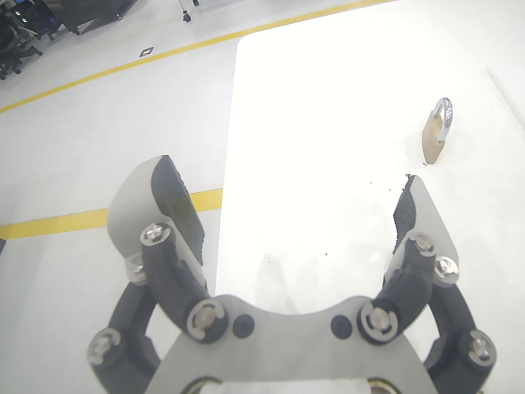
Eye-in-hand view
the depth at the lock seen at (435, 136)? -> 22.7 centimetres.
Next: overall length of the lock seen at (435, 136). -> 6.8 centimetres.
